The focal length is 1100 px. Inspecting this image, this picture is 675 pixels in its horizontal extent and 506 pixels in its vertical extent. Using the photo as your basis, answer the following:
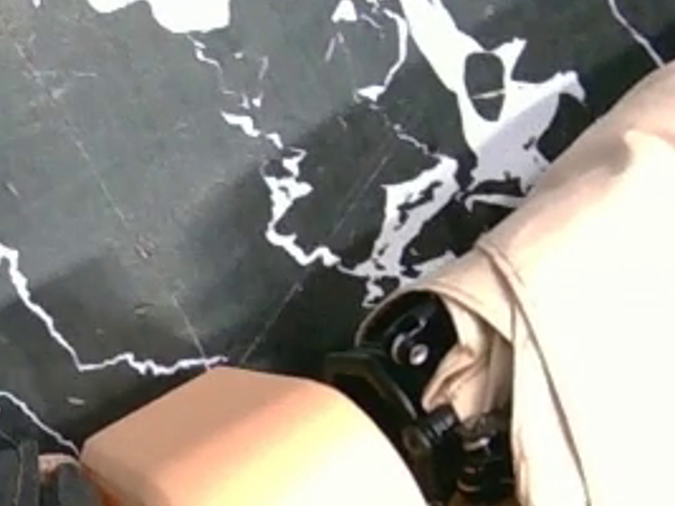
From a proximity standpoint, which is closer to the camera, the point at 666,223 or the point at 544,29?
the point at 666,223

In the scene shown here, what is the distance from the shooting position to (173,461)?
0.372ft

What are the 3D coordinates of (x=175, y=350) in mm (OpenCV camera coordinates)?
(-22, 13, 152)

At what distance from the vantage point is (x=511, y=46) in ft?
0.555

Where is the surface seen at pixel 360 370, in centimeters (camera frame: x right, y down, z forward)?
(0.2, 1.4, 13.1)

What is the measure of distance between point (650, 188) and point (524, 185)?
0.137ft

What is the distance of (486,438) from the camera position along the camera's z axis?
0.125 meters

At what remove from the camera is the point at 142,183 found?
0.483ft

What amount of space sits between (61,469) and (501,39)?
87 mm

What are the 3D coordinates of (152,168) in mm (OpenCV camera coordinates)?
(-25, -11, 148)

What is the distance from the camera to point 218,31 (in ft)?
0.491

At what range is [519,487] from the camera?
0.118 m

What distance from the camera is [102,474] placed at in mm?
121

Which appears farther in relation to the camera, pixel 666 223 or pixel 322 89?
pixel 322 89

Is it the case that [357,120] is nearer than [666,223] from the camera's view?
No

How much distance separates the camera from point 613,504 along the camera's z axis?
0.392 feet

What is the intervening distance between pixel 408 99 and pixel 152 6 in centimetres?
3.9

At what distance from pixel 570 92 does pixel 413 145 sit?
26 mm

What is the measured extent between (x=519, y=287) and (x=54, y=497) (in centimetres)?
5.6

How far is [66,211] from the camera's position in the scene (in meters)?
0.143

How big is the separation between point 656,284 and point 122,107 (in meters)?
0.067
